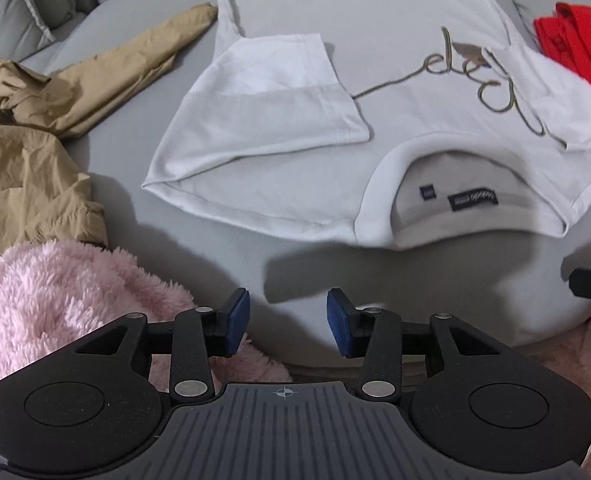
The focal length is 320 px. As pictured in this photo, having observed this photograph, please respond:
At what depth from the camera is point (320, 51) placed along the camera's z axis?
262 millimetres

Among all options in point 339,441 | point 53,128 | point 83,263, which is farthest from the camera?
point 53,128

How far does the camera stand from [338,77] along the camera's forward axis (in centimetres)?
25.5

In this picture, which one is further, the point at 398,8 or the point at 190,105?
the point at 398,8

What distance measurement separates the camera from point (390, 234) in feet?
0.545

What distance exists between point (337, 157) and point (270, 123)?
2.27 inches

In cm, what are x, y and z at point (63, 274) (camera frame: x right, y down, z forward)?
(-11.5, 1.8, 12.8)

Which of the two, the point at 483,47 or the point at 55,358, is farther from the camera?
the point at 483,47

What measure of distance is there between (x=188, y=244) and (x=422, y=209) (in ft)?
0.481

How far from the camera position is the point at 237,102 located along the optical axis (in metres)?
0.239

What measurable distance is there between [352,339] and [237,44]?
299 mm

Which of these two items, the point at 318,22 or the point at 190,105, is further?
the point at 318,22

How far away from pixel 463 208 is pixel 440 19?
0.966 feet

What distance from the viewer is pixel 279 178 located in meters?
0.204

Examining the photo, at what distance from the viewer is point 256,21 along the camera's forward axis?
31.7 centimetres

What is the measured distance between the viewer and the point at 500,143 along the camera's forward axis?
0.677 feet

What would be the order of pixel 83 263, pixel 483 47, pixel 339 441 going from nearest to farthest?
1. pixel 339 441
2. pixel 83 263
3. pixel 483 47

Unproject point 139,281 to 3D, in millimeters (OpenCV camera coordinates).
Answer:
(-91, 25, 170)

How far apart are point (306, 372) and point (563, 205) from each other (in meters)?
0.215

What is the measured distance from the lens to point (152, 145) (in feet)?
0.766

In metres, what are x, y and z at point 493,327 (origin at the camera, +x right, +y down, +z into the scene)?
(0.122, 0.055, 0.165)

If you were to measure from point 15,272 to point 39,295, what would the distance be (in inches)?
1.22

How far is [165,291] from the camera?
0.177 metres
